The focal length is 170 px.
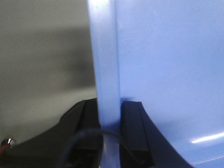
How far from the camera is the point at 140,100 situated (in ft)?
0.472

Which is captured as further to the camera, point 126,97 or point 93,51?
point 126,97

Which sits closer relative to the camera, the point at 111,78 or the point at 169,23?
the point at 111,78

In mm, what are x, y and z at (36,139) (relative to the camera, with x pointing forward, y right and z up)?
(68, -28, -25)

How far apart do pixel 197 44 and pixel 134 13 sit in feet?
0.192

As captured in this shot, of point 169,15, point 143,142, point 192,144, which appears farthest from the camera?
point 192,144

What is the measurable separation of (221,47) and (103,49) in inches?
4.62

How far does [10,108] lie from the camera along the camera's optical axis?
36.27 inches

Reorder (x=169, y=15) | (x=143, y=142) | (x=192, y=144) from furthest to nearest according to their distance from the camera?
1. (x=192, y=144)
2. (x=169, y=15)
3. (x=143, y=142)

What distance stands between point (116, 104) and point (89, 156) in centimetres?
2.8

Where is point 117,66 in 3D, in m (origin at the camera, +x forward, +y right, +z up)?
(0.083, 0.005, 0.005)

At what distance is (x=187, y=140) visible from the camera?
0.175 meters

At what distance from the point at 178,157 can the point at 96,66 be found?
5.0 centimetres

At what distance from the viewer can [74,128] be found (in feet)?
0.250

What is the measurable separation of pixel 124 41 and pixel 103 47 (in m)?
0.053

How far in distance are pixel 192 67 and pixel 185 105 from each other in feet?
0.119

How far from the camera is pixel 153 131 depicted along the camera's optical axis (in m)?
0.080

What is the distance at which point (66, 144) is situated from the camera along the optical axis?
6.5 centimetres

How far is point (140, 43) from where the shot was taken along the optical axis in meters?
0.130

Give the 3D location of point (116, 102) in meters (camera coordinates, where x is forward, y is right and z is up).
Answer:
(0.090, 0.005, -0.014)

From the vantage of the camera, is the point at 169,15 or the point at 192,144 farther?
the point at 192,144

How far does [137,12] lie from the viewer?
0.399 feet

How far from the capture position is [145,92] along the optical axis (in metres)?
0.143
